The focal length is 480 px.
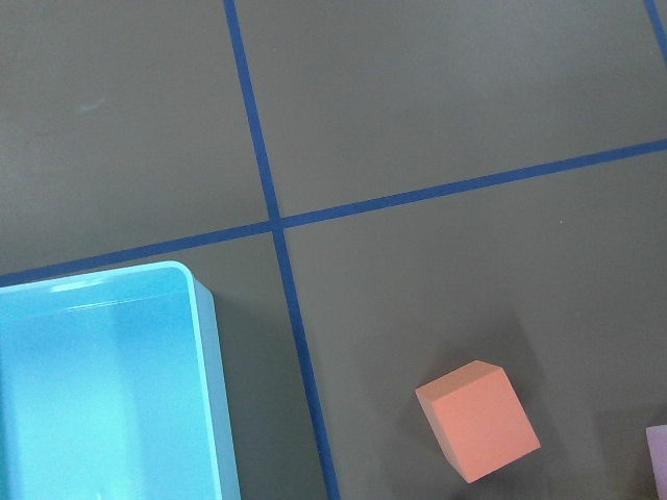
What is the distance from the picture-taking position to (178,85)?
1.469 ft

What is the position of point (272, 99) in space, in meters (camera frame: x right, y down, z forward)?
(-0.056, -0.141, 0.448)

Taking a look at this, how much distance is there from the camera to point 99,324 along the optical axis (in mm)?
415

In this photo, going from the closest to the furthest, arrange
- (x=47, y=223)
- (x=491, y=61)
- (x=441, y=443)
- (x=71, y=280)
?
(x=71, y=280) < (x=441, y=443) < (x=47, y=223) < (x=491, y=61)

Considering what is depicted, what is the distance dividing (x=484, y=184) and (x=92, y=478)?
1.380 feet

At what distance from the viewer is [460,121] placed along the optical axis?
0.450 m

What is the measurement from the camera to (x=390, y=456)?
0.409 m

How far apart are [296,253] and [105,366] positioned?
0.188m

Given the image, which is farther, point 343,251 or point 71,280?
point 343,251

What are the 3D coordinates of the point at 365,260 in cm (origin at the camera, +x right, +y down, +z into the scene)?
(2.8, 0.8, 43.1)

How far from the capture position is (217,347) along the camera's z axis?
39.3 cm

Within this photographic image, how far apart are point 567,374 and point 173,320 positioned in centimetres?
34.5

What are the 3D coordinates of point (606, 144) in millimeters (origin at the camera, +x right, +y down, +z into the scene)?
(254, -100, 450)

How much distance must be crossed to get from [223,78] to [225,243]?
155mm

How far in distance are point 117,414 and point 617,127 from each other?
516 millimetres

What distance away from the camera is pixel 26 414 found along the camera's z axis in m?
0.403

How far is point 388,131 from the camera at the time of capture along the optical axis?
44.7cm

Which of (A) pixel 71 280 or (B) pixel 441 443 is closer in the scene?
(A) pixel 71 280

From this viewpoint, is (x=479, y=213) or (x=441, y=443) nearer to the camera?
(x=441, y=443)

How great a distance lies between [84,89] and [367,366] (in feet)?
1.181

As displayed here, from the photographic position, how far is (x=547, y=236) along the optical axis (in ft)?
1.431

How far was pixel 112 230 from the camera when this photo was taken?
429mm

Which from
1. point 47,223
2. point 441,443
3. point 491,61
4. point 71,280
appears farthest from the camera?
point 491,61
